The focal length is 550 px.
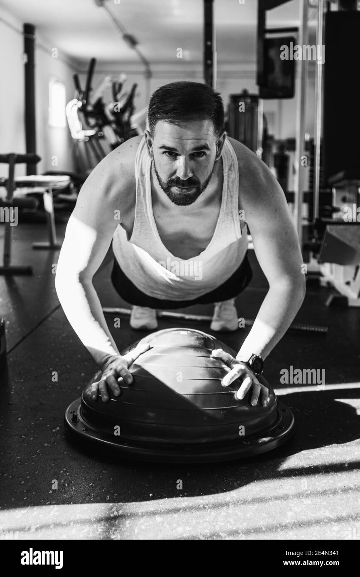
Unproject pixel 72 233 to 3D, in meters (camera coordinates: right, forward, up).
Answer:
(-0.27, 1.38, 0.14)

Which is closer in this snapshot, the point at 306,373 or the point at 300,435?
the point at 300,435

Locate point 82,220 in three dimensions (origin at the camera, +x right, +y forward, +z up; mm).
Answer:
(-244, 1374, 170)

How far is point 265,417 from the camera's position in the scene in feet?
4.16

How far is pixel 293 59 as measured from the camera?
10.0 feet

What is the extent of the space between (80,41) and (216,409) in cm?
963

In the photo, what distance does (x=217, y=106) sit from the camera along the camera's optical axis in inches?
49.7

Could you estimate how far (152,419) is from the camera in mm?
1181

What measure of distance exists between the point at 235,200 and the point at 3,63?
7252 mm

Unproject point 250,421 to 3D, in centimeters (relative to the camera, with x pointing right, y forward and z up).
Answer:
(16, 123, -30)

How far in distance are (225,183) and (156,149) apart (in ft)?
0.71

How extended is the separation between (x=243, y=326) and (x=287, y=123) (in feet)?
34.1

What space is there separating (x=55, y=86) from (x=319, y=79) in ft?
25.3

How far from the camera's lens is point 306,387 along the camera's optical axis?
169 cm

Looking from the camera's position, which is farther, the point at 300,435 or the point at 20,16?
the point at 20,16

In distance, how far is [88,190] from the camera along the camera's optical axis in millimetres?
1394

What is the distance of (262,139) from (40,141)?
3.83m

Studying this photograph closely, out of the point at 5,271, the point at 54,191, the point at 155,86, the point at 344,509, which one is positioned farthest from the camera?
the point at 155,86

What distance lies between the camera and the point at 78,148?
9.79 m

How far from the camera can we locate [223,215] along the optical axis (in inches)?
55.2

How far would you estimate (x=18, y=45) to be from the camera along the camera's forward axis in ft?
27.1

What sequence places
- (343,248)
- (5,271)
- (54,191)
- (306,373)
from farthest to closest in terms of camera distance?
(54,191)
(5,271)
(343,248)
(306,373)

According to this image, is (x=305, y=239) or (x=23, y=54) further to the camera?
(x=23, y=54)
